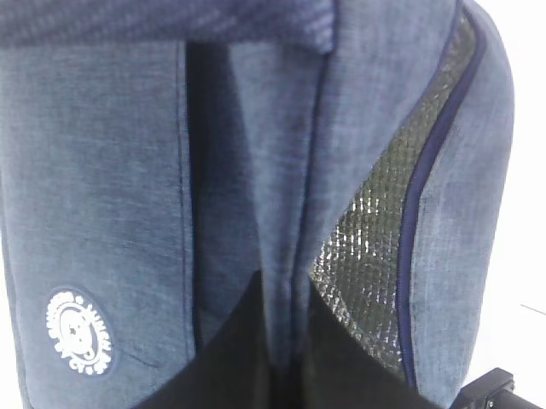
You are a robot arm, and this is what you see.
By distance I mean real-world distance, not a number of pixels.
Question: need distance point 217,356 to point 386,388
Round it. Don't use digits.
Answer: Three centimetres

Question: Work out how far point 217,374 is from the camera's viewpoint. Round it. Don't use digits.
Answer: Seven centimetres

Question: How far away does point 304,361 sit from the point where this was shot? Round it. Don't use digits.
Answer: Eight centimetres

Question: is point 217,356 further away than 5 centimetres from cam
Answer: Yes

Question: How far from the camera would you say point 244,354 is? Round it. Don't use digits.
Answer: Eight centimetres

